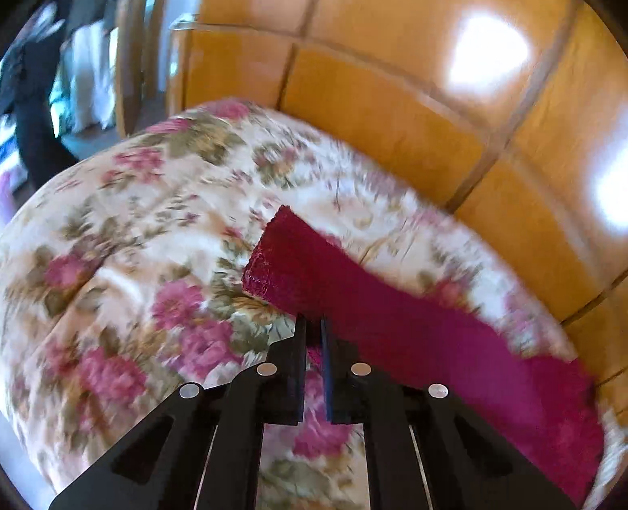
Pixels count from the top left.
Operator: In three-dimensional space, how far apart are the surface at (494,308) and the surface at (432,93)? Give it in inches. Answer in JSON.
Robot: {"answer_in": 12.8}
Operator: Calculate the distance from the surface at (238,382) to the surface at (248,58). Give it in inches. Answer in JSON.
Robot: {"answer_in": 24.0}
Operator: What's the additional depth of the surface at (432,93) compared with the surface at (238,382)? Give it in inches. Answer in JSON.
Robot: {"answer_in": 9.0}
